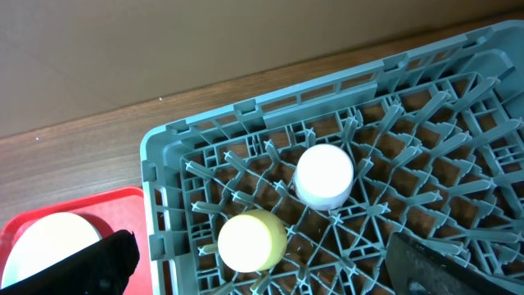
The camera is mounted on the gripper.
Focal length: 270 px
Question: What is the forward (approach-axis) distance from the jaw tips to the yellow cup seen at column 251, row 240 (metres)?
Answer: Something like 0.134 metres.

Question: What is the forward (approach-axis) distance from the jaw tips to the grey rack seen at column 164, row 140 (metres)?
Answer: Something like 0.270 metres.

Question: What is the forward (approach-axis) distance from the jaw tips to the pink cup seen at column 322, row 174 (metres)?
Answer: Something like 0.167 metres.

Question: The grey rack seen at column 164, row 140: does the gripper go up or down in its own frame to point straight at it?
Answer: In gripper coordinates, the vertical direction toward the grey rack seen at column 164, row 140 is down.

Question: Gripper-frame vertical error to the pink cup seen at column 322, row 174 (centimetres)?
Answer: The up/down offset of the pink cup seen at column 322, row 174 from the tool axis, in the gripper's frame, is 6.8 centimetres down.

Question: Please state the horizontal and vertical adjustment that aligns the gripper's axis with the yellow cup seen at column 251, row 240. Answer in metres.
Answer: The in-plane displacement from the gripper axis to the yellow cup seen at column 251, row 240 amounts to 0.009 metres left and 0.128 metres down.

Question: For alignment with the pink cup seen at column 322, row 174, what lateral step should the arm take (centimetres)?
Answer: 6.4 centimetres right to line up with the pink cup seen at column 322, row 174.

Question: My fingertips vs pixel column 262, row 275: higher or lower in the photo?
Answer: The fingertips are higher in the photo.

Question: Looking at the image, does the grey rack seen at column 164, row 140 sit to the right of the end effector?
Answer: Nope

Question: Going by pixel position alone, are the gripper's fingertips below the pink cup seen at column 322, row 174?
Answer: Yep.

